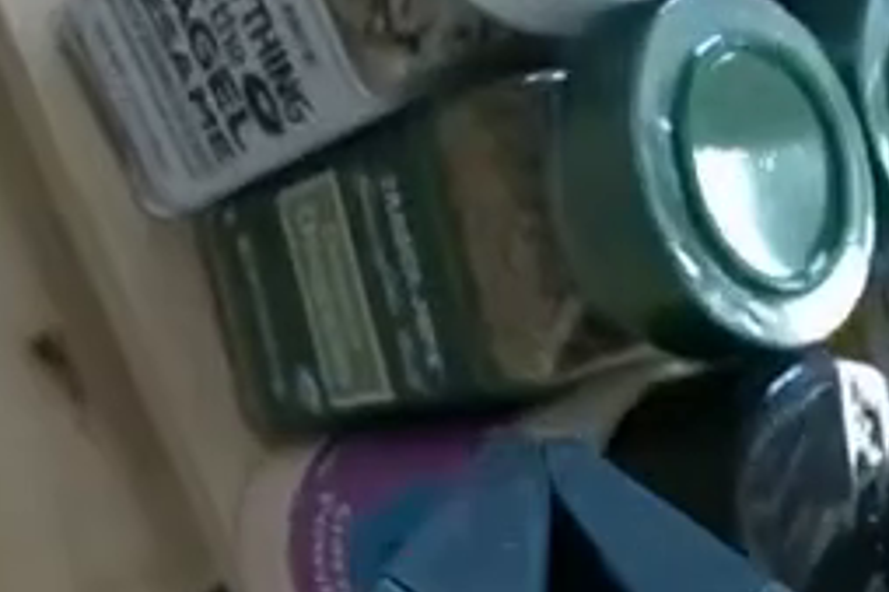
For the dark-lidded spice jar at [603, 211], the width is 4 cm.
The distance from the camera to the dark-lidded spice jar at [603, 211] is 13 cm.
